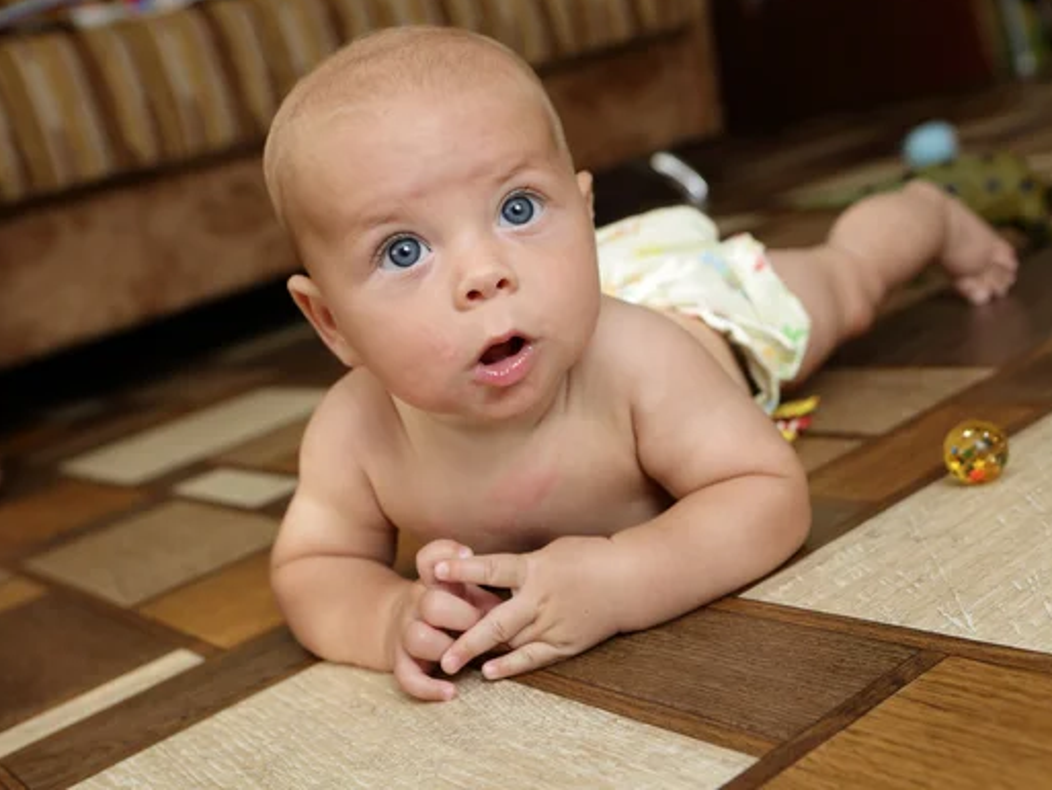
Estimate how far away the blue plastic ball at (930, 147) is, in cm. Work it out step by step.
Opposite edges: (901, 145), (959, 145)
Actual span: about 8.4 cm
Span in the image = 959 - 901 = 58 px
Focal length: about 1370 px
Depth = focal length * actual span / span in the image = 1370 * 8.4 / 58 = 198.4 cm
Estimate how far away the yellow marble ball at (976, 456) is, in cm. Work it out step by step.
Opposite edges: (973, 419), (973, 485)
Actual span: about 3.5 cm
Span in the image = 485 - 419 = 66 px
Depth = focal length * actual span / span in the image = 1370 * 3.5 / 66 = 72.7 cm
